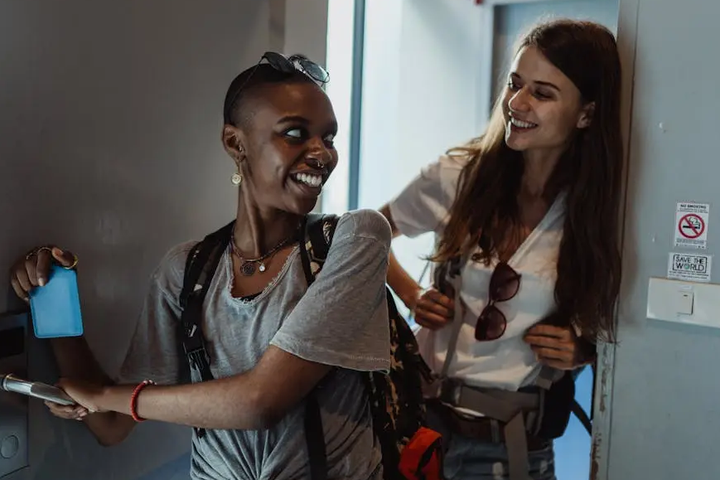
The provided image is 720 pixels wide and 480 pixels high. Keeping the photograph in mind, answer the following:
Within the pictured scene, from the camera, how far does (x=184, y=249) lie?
1.07 meters

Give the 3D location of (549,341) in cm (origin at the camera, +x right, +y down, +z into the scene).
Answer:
(36, 19, 128)

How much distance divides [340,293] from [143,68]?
0.59 metres

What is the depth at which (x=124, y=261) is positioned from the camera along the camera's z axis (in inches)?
46.6

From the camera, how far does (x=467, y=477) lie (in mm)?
1421

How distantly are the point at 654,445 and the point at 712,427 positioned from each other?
0.11 m

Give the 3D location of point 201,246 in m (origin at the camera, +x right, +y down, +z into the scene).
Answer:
(-0.25, 0.01, 1.06)

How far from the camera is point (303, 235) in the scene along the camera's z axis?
39.9 inches

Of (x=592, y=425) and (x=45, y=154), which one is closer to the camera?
(x=45, y=154)

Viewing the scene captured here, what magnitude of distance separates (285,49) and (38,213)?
2.31ft

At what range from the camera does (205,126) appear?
1330mm

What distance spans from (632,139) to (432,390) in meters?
0.65

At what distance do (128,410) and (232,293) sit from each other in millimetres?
218

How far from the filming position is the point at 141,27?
3.77 ft

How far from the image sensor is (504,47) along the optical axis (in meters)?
2.42

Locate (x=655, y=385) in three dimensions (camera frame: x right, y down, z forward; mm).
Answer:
(529, 259, 1196)

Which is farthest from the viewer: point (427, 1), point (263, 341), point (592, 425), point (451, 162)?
point (427, 1)

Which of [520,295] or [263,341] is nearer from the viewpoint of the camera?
[263,341]

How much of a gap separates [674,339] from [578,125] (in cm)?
43

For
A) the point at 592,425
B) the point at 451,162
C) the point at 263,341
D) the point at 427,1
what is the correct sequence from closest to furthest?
the point at 263,341 < the point at 592,425 < the point at 451,162 < the point at 427,1

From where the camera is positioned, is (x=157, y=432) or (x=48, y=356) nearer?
(x=48, y=356)

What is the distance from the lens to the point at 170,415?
0.91m

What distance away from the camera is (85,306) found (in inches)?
43.8
